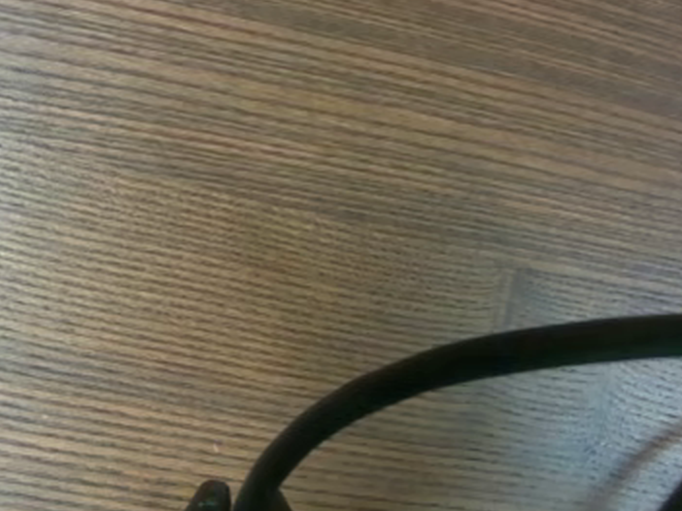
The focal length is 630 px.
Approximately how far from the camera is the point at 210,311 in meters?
0.146

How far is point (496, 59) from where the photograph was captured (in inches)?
6.70

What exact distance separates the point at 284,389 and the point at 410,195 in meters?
0.057

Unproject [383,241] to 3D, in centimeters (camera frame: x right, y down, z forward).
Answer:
(1.0, -0.3, 16.0)

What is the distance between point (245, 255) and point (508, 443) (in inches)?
3.34

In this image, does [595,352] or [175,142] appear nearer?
[175,142]

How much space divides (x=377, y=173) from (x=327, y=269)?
27 millimetres

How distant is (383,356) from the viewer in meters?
0.159

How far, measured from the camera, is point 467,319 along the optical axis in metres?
0.167

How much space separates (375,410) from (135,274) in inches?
2.65

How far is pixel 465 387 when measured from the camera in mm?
167

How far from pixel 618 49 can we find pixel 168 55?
4.66 inches

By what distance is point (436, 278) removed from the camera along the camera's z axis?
16.4 centimetres

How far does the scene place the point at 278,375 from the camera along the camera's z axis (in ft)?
0.494

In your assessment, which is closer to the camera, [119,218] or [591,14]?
[119,218]

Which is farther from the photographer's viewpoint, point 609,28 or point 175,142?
point 609,28

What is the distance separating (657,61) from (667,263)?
54 millimetres

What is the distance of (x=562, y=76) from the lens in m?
0.176

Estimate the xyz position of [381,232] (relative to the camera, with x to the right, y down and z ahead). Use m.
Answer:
(0.009, -0.006, 0.160)

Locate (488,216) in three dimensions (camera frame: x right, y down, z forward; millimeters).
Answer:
(37, -10, 169)

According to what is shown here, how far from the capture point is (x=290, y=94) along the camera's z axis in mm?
153
